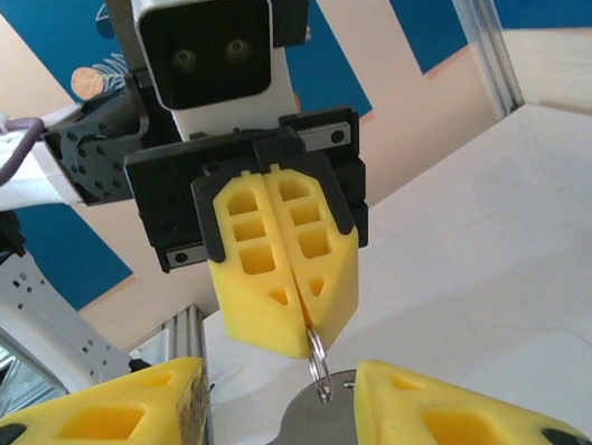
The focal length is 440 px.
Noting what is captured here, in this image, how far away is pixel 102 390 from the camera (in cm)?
7.3

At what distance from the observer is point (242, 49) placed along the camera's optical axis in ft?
0.48

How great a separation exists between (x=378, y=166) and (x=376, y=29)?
0.796 ft

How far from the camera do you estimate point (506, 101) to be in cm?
84.2

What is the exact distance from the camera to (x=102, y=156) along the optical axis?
0.848 feet

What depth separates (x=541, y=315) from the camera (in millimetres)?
466

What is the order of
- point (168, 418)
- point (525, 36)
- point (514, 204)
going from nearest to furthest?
point (168, 418) → point (514, 204) → point (525, 36)

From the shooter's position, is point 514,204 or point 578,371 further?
point 514,204

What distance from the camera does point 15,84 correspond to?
25.79 inches

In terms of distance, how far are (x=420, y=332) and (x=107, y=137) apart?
0.42 metres

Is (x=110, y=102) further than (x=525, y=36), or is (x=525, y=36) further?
(x=525, y=36)

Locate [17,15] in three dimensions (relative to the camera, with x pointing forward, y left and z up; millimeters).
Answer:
(623, 411, 306)

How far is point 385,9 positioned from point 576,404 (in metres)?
0.64

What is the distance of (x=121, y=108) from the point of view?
0.851 feet

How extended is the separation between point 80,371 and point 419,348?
1.250 feet

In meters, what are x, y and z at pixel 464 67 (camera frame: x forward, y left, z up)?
(0.819, -0.310, 0.284)

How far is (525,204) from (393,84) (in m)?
0.33

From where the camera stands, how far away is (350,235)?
145 mm

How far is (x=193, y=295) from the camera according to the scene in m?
0.86

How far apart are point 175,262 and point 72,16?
0.61 metres

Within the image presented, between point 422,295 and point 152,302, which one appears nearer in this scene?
point 422,295

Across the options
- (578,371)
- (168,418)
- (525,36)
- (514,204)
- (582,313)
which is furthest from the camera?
(525,36)

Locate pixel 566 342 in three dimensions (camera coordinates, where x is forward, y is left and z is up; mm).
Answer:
(431, -259, -115)
